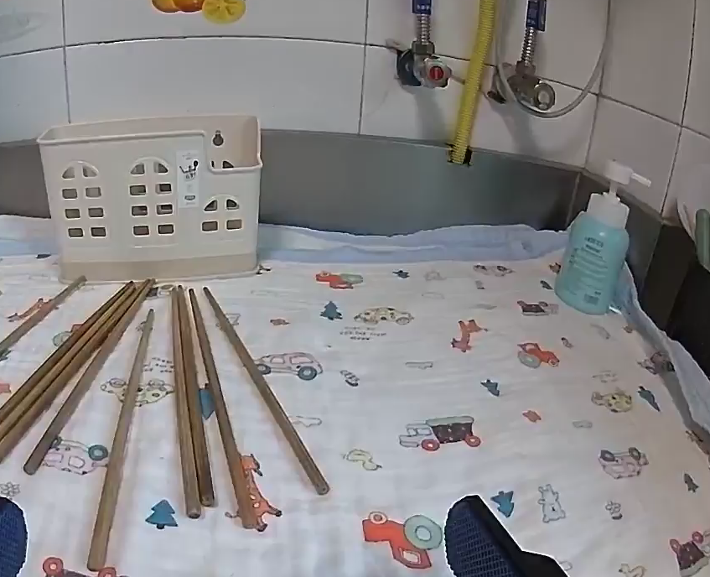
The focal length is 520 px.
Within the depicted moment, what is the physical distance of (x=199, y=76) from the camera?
20.35 inches

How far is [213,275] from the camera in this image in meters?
0.47

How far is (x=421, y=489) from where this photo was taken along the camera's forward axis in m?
0.28

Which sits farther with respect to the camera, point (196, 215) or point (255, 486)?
point (196, 215)

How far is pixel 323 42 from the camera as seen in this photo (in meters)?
0.53

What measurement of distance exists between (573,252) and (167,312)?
41.7cm

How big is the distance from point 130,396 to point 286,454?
0.363ft

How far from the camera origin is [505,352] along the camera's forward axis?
0.43m

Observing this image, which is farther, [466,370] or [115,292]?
[115,292]

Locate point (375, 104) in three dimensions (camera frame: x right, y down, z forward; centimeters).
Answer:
(3.2, -21.3, 57.5)

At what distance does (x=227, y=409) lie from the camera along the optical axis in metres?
0.32

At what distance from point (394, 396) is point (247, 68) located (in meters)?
0.39

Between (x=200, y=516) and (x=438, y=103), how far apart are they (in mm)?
520

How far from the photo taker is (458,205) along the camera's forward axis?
0.63 meters

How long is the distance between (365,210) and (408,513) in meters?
0.40

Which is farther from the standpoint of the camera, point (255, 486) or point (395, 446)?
point (395, 446)

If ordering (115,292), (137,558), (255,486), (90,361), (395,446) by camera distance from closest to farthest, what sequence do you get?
(137,558) < (255,486) < (395,446) < (90,361) < (115,292)

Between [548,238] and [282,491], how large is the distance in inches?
19.67

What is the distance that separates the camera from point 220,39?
19.81 inches

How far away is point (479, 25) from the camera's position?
1.743ft

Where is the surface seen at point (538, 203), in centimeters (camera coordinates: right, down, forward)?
(24.8, -11.6, 65.3)

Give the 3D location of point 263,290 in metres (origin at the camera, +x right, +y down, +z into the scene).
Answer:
(-0.082, 0.002, 0.461)

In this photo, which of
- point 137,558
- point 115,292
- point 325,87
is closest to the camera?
point 137,558
